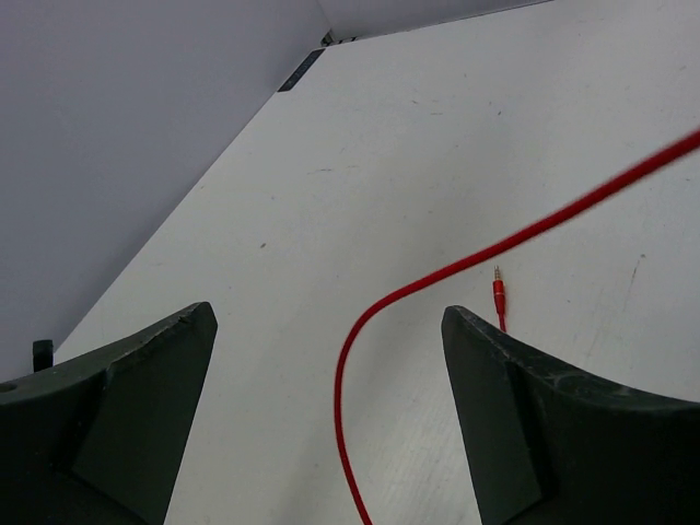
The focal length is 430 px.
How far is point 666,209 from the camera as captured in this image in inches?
10.80

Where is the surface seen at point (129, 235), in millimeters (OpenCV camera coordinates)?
(-283, -41, 569)

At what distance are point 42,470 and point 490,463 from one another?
9.2 centimetres

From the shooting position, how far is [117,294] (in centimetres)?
53.2

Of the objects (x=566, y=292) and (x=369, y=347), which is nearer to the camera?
(x=566, y=292)

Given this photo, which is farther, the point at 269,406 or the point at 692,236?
the point at 269,406

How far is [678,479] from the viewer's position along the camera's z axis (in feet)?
0.162

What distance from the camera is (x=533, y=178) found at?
341 millimetres

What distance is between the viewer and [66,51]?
1.573 ft

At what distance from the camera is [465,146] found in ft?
1.315

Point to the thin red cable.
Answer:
(342,362)

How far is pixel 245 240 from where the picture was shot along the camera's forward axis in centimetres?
47.5

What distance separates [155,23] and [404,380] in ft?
1.778

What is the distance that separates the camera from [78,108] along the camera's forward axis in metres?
0.498

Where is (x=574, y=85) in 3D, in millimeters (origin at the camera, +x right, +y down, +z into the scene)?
(209, -162, 381)

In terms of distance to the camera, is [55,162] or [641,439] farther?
[55,162]

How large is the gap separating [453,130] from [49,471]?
421mm

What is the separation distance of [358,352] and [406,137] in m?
0.247
